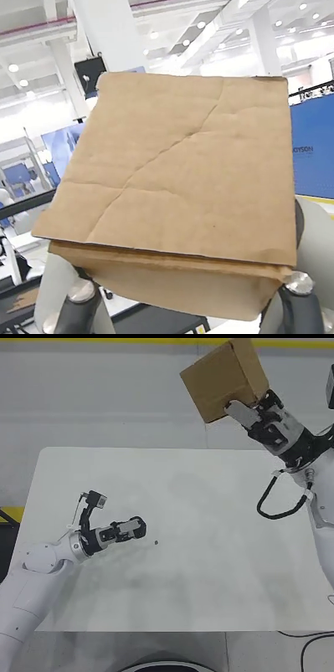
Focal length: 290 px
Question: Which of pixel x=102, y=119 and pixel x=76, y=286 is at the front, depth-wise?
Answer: Pixel x=76, y=286.

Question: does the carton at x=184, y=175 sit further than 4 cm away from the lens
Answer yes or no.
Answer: Yes.

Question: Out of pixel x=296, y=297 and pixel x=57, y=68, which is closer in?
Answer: Pixel x=296, y=297.

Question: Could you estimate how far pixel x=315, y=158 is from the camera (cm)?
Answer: Approx. 195.7 cm.

